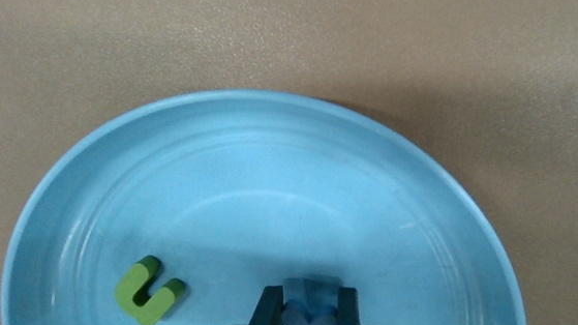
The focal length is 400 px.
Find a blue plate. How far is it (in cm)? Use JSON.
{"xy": [253, 189], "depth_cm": 16.0}
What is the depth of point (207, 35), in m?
0.153
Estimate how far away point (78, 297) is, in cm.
17.1
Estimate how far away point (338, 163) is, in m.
0.152
